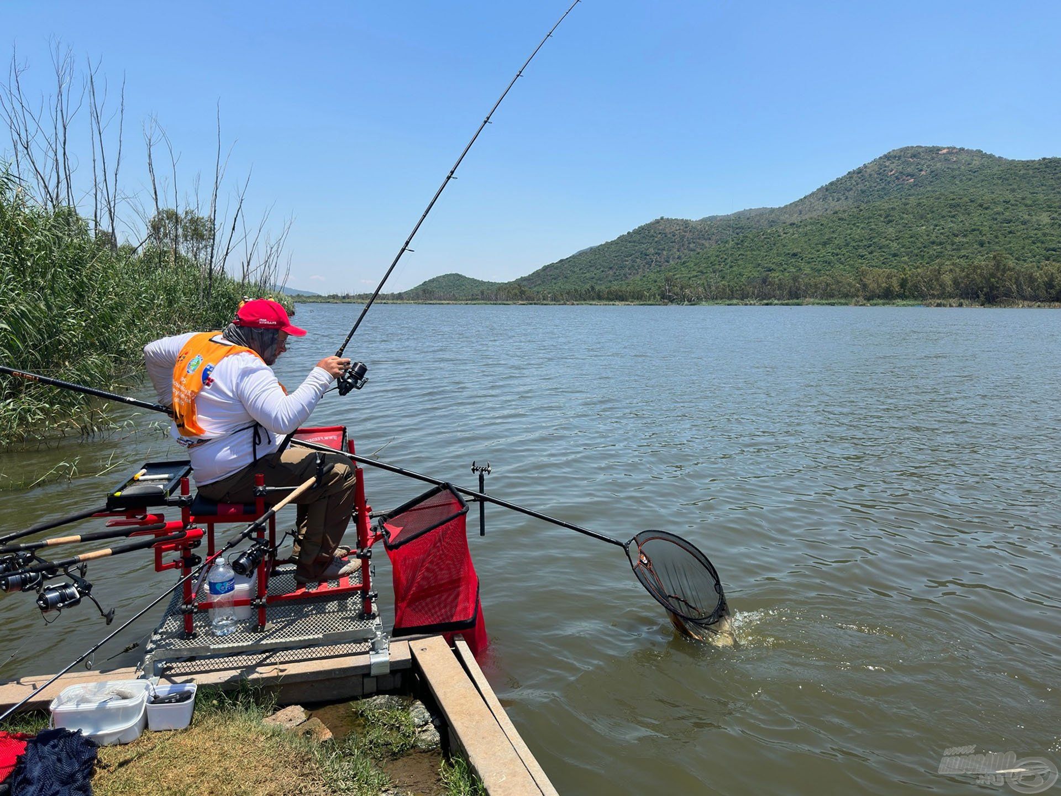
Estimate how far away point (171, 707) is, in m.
3.596
